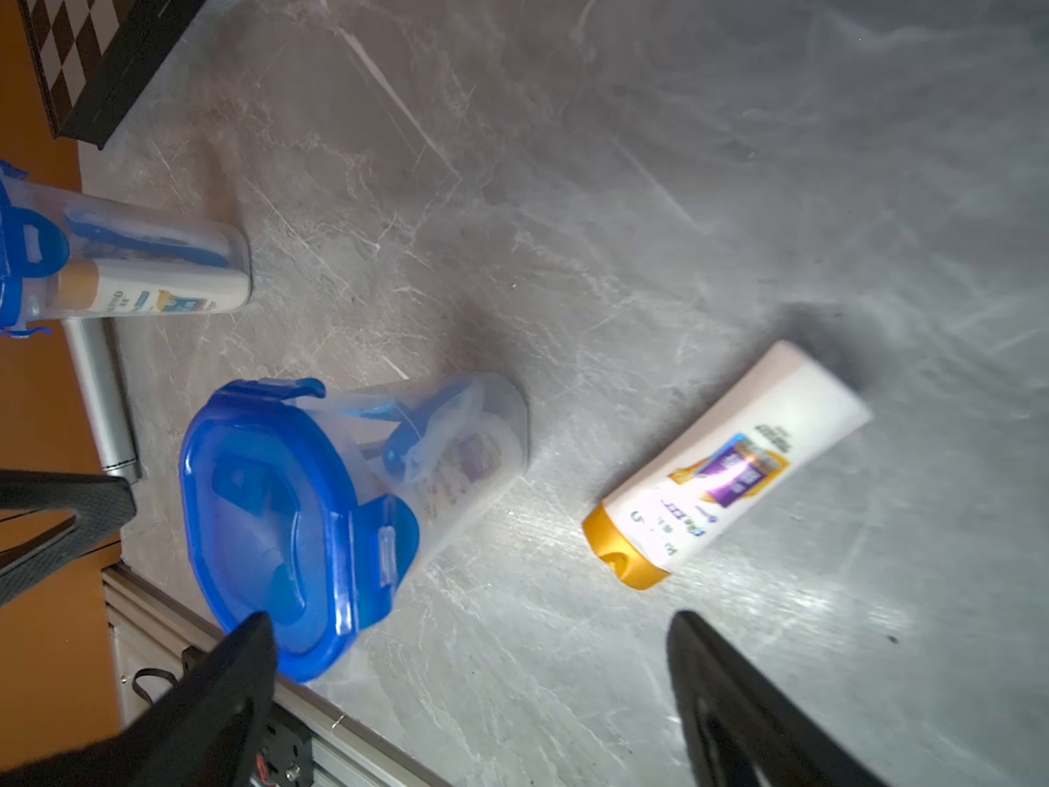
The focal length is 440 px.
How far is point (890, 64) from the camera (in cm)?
16.0
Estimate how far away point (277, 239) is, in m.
0.34
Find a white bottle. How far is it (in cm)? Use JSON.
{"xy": [788, 411], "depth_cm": 16.5}
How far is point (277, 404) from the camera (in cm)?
13.3
